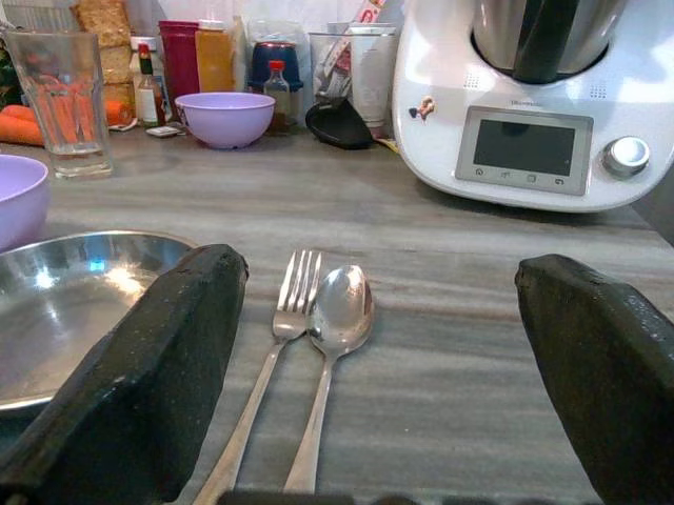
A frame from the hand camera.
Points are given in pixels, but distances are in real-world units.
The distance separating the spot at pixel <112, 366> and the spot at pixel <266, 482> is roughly 139 mm.
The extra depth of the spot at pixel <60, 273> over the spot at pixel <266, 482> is 99 mm.
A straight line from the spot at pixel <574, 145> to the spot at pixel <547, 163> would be 32 mm long.
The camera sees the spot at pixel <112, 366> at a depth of 59 mm.
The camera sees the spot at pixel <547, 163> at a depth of 413 mm.
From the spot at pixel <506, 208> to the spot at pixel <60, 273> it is 399 mm.
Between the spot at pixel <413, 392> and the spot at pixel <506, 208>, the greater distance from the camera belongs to the spot at pixel <506, 208>.
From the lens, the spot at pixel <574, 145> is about 412 mm away.
